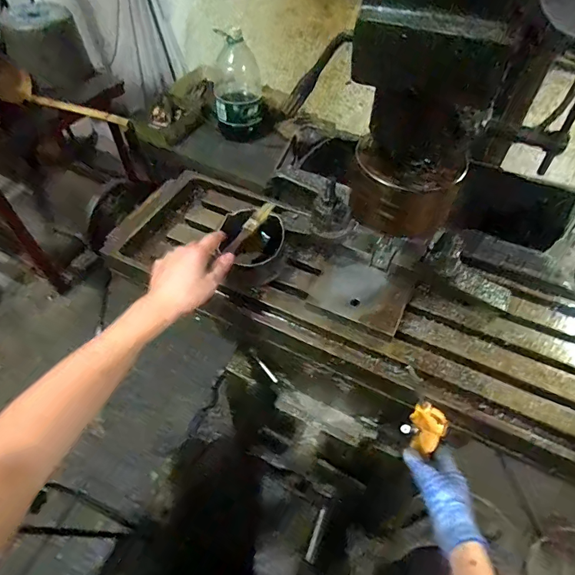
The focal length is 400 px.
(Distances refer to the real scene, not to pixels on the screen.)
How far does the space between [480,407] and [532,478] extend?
0.97 m

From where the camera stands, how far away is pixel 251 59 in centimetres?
147.3

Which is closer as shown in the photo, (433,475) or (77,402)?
(77,402)

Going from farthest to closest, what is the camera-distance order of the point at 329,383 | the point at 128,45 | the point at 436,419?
the point at 128,45, the point at 329,383, the point at 436,419

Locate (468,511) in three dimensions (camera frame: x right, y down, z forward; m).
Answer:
(0.212, 0.263, 0.473)

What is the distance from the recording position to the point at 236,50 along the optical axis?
1.38 metres

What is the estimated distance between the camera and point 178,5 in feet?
6.06

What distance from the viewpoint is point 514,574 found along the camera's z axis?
1.17m

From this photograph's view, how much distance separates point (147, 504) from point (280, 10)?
1.88 m

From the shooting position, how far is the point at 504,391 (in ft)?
1.66

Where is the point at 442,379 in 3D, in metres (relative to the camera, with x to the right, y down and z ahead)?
(0.200, 0.119, 0.520)

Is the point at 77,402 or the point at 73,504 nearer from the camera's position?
the point at 77,402

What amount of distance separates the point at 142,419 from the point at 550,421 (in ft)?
4.23

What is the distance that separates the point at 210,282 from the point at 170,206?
30.8 cm

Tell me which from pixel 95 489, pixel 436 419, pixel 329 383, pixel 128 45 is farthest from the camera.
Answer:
pixel 128 45

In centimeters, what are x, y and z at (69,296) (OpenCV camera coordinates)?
(-98.2, 4.0, 180.4)

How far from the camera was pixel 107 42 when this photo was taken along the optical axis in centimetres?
198.3

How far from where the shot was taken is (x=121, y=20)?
1930mm

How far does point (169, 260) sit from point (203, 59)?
1.84m

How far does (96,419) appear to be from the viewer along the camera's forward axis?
1.34 m

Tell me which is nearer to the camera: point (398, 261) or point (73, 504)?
point (398, 261)

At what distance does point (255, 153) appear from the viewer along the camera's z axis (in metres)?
1.49

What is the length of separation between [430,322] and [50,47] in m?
1.55
